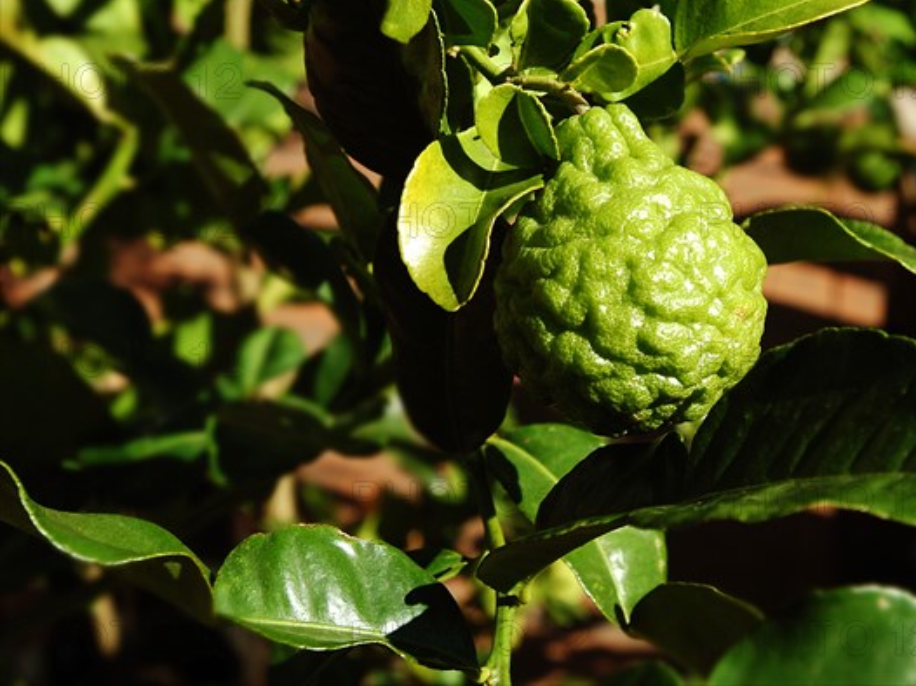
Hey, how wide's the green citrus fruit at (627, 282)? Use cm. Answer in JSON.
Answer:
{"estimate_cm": 5.2}
